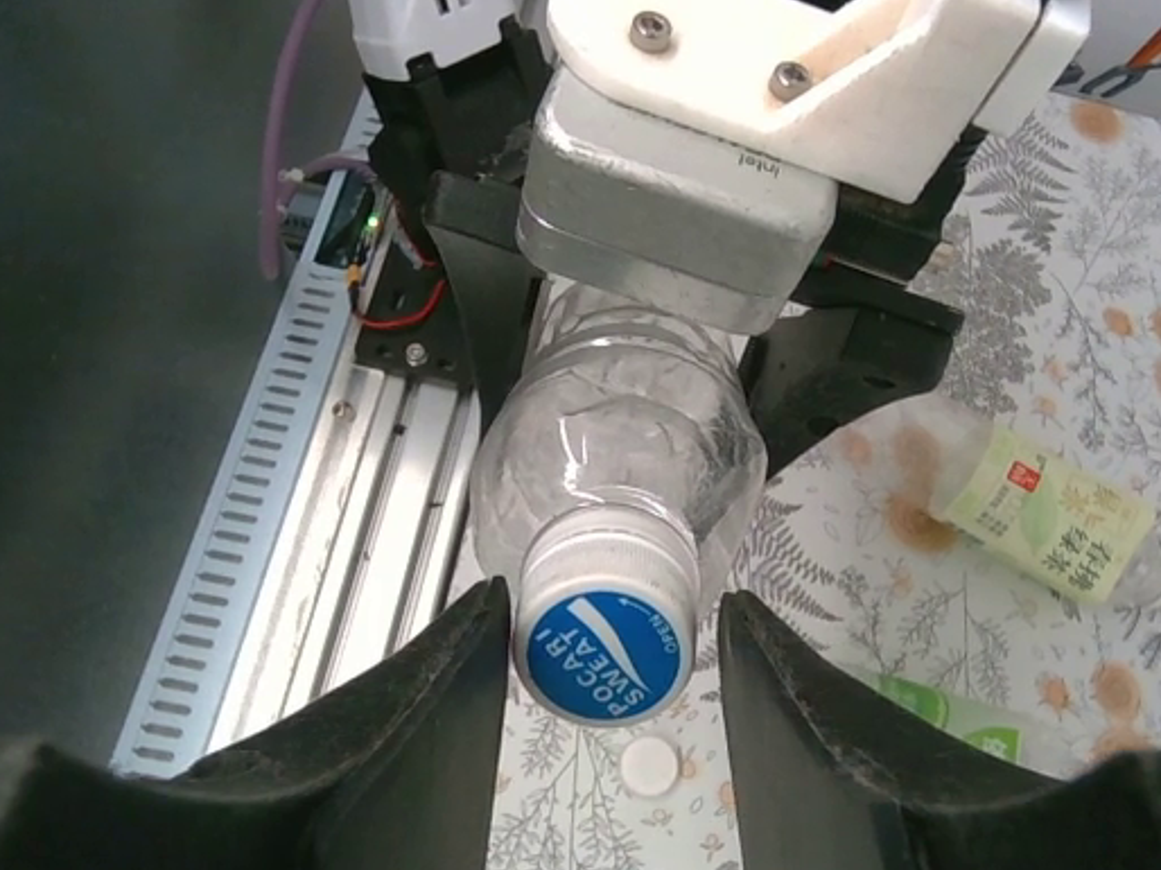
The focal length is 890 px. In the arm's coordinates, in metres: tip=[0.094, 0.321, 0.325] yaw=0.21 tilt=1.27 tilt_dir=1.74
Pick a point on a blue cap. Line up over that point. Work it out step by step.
Blue cap: pixel (604, 651)
Spot straight below the gripper: (612, 607)
Gap right in the image ~ -0.002 m
Gap up in the image ~ -0.009 m
Image right, in the arm's axes = (cos(yaw), sin(yaw)) = (cos(0.21), sin(0.21)) = (0.978, 0.208)
Image up, in the arm's axes = (-sin(yaw), cos(yaw)) = (-0.208, 0.978)
Move = gap right * image right + gap up * image up = -0.002 * (0.978, 0.208) + (-0.009) * (-0.208, 0.978) = (0.000, -0.009) m
Target = tip + move = (0.094, 0.321) + (0.000, -0.009) = (0.094, 0.312) m
Distance to move = sqrt(0.000**2 + (-0.009)**2) = 0.009 m
Lined up already (within 0.02 m)? 0.009 < 0.02, so yes
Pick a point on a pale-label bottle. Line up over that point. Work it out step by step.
Pale-label bottle: pixel (1049, 516)
Spot straight below the gripper: (612, 607)
Gap right in the image ~ 0.268 m
Gap up in the image ~ 0.132 m
Image right, in the arm's axes = (cos(yaw), sin(yaw)) = (cos(0.21), sin(0.21)) = (0.978, 0.208)
Image up, in the arm's axes = (-sin(yaw), cos(yaw)) = (-0.208, 0.978)
Move = gap right * image right + gap up * image up = 0.268 * (0.978, 0.208) + 0.132 * (-0.208, 0.978) = (0.235, 0.185) m
Target = tip + move = (0.094, 0.321) + (0.235, 0.185) = (0.329, 0.506) m
Distance to move = sqrt(0.235**2 + 0.185**2) = 0.299 m
Lined up already (within 0.02 m)? 0.299 >= 0.02, so no
